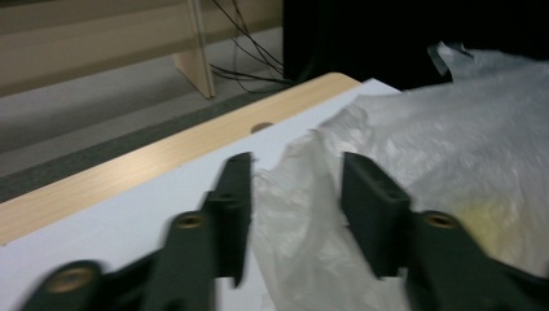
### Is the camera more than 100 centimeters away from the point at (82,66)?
Yes.

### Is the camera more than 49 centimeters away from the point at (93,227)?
No.

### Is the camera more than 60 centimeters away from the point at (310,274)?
No.

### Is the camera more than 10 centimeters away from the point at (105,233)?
Yes.

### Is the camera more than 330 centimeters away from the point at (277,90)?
No.

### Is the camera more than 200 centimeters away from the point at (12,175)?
No.

